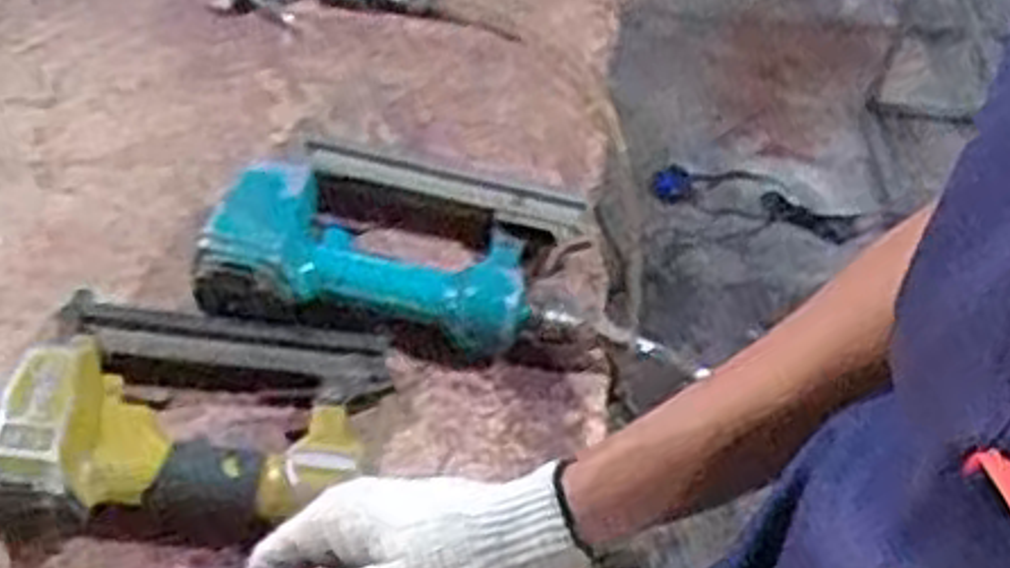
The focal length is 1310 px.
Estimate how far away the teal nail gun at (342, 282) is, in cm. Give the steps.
Opposite edges: (193, 287), (587, 207)
Real size ≈ 24.6 cm
Size in pixels = √((587 - 193)² + (287 - 207)²) = 402 px
Depth = focal length · real size / size in pixels = 1310 · 24.6 / 402 = 80.2 cm
